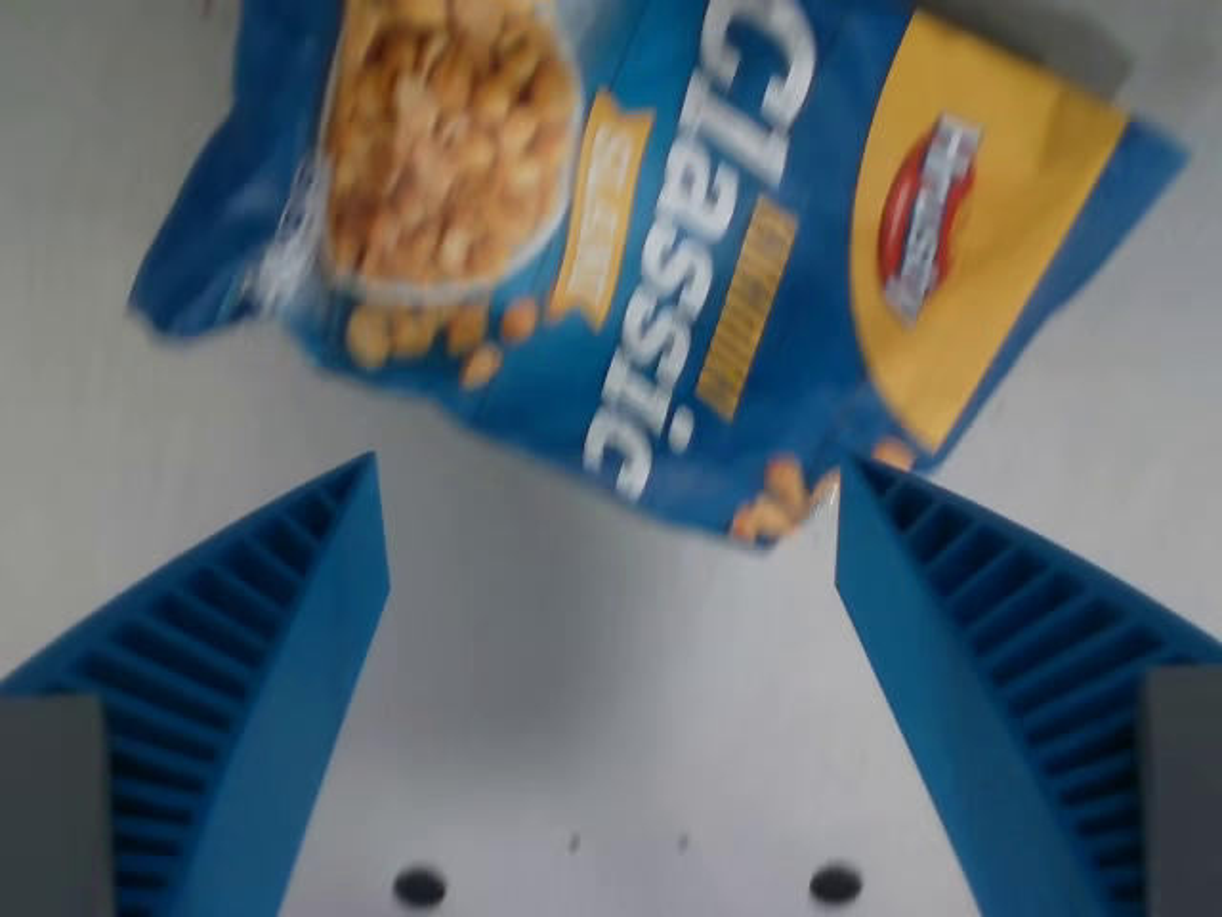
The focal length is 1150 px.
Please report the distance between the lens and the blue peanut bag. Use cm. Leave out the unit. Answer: 29.5
